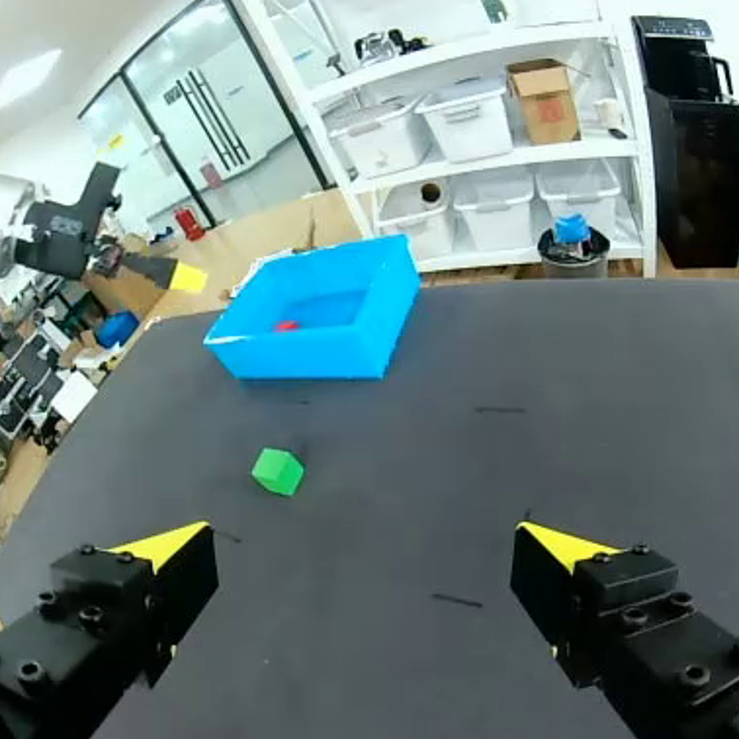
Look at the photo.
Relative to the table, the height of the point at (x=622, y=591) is 18.2 cm.
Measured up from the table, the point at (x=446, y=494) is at 0.0 cm.
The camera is 27.5 cm above the table.
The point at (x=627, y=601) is 18.0 cm above the table.
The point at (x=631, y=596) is 18.0 cm above the table.
